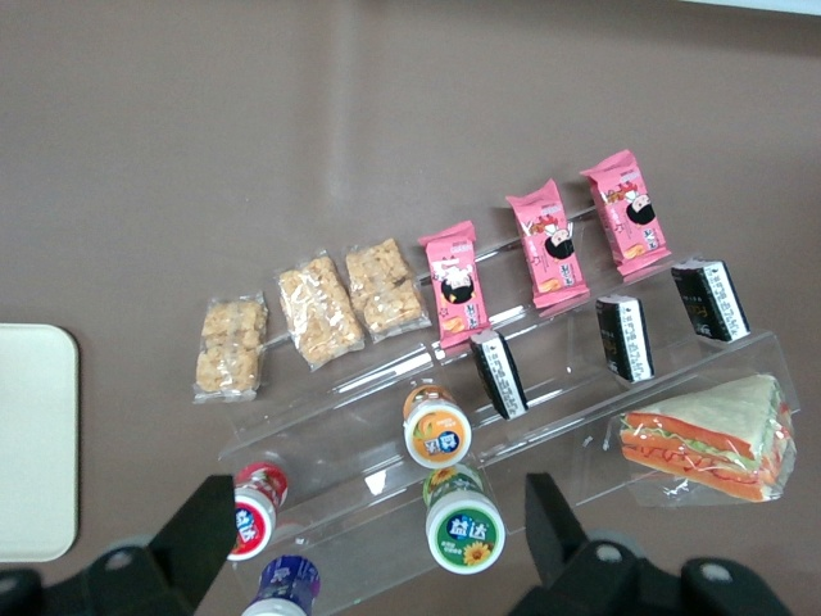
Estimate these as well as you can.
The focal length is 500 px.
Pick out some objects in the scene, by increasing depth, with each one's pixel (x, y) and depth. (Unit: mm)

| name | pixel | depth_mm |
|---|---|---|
| wrapped sandwich | [733, 438] | 343 |
| blue labeled white bottle | [289, 585] | 379 |
| orange labeled white bottle | [438, 434] | 406 |
| pink snack packet | [454, 277] | 505 |
| pink snack packet | [557, 276] | 512 |
| wrapped beige snack bar | [228, 362] | 513 |
| pink snack packet | [636, 240] | 516 |
| wrapped beige snack bar | [385, 294] | 525 |
| wrapped beige snack bar | [323, 326] | 526 |
| white plastic tray | [39, 363] | 549 |
| clear plastic display rack | [598, 238] | 578 |

